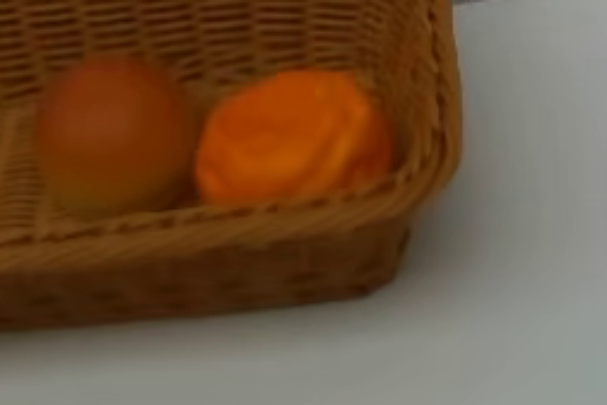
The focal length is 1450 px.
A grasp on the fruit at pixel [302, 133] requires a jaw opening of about 2.7 inches.
